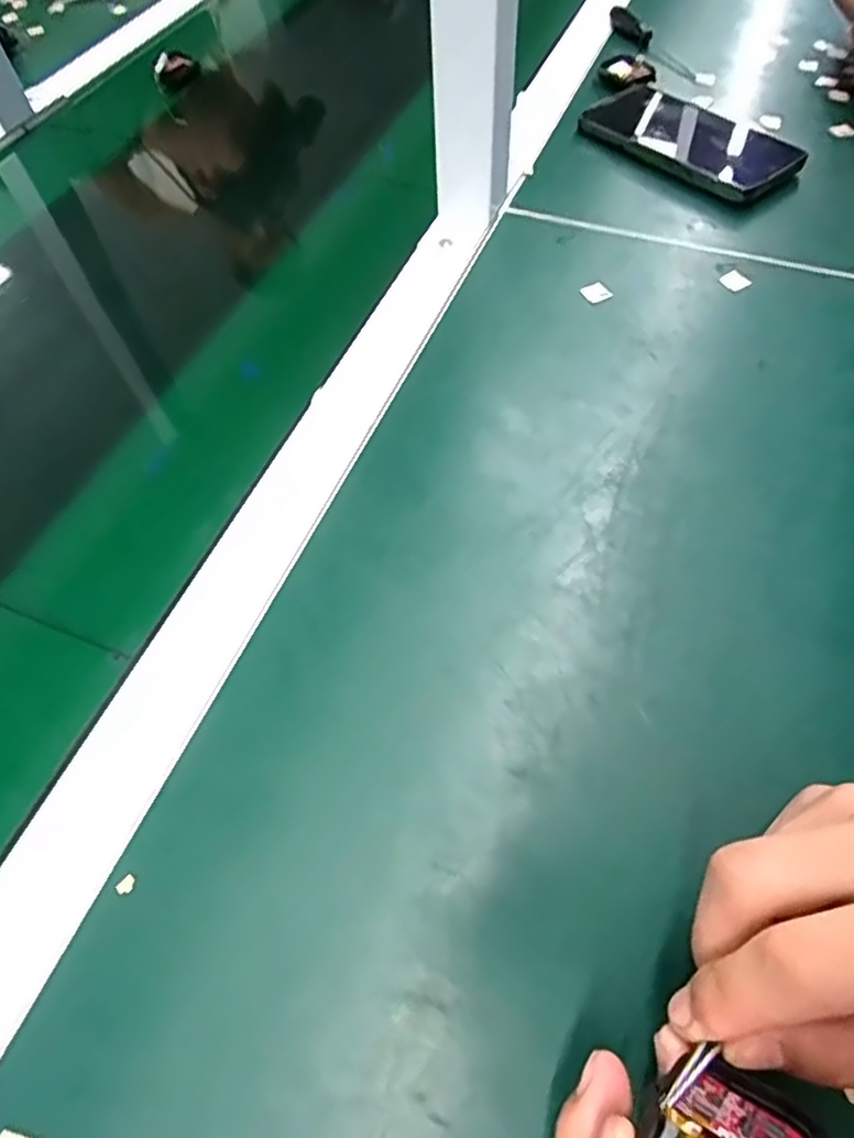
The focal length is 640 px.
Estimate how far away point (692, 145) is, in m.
0.499
